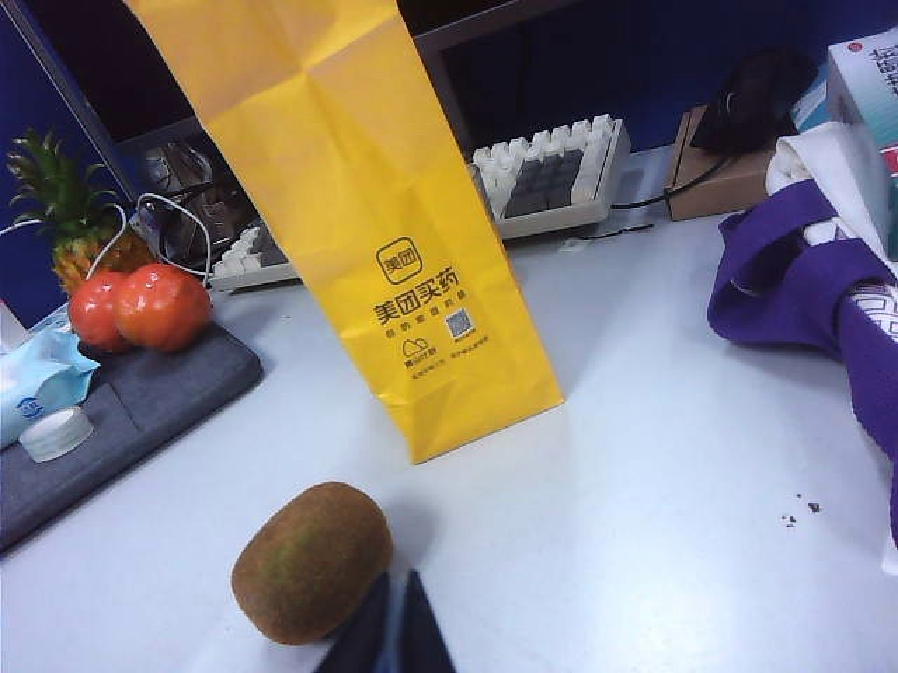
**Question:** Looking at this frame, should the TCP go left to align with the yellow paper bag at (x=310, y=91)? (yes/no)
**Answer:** Yes.

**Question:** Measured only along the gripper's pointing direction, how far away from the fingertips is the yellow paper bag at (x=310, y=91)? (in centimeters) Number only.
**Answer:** 21.9

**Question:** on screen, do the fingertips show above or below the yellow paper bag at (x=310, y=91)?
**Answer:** Below.

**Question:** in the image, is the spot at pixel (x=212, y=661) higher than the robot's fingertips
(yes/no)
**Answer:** No.

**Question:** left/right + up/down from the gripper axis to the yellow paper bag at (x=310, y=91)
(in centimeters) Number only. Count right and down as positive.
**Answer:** [-5.7, -2.8]

